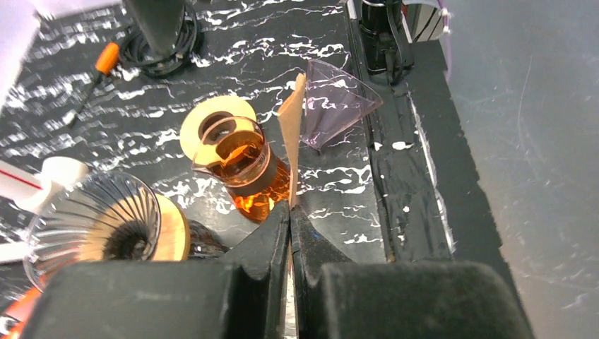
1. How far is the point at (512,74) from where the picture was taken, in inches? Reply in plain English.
The point at (512,74) lies at roughly 16.9 in from the camera.
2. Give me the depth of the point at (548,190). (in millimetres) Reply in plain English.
The range from the camera to the point at (548,190) is 355 mm.
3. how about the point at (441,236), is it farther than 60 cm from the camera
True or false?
False
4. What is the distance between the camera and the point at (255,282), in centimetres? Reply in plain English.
In this image, the depth of the point at (255,282) is roughly 4.2 cm.
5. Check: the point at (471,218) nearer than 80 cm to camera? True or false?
True
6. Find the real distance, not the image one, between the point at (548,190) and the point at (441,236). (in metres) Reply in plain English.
From the point at (548,190) to the point at (441,236) it is 0.138 m.
